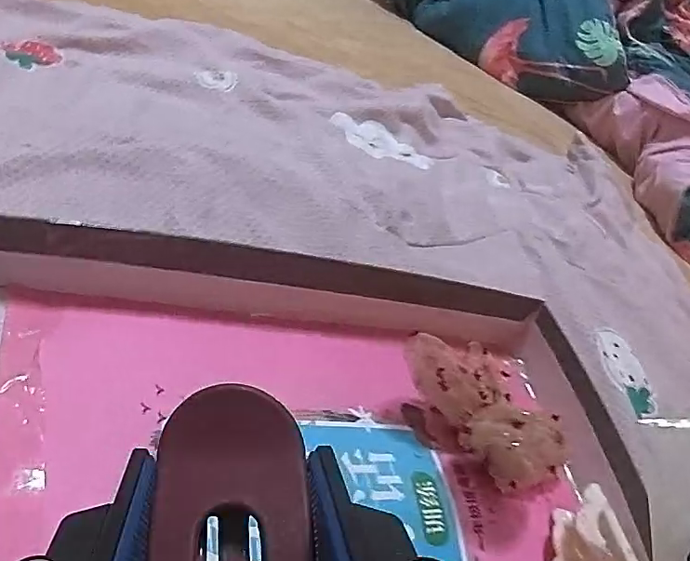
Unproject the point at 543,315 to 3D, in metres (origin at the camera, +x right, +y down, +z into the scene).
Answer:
(0.121, 0.019, 0.332)

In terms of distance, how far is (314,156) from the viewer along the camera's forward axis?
1.316ft

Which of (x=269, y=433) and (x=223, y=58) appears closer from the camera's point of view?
(x=269, y=433)

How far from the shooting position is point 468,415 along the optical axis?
247 millimetres

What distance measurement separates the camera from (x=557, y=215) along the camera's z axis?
0.529 m

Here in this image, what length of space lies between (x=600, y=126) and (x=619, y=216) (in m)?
0.451

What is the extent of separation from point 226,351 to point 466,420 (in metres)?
0.112

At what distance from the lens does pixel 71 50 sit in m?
0.391

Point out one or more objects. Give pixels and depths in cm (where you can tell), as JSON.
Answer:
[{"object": "fuzzy clip", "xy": [495, 412], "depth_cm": 24.5}, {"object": "clear bag", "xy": [685, 482]}, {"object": "tray", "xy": [248, 268], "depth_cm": 25.5}]

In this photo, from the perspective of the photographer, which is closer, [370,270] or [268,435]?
[268,435]

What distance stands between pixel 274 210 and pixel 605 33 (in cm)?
93.6

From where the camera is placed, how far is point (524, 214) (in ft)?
1.649

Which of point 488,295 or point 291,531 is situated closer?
point 291,531

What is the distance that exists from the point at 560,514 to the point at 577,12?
3.385 feet

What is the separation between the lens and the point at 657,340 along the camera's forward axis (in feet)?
1.428

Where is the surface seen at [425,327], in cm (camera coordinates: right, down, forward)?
(4.4, 2.5, 31.0)

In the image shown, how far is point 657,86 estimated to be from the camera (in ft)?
2.978

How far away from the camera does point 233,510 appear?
0.100 m
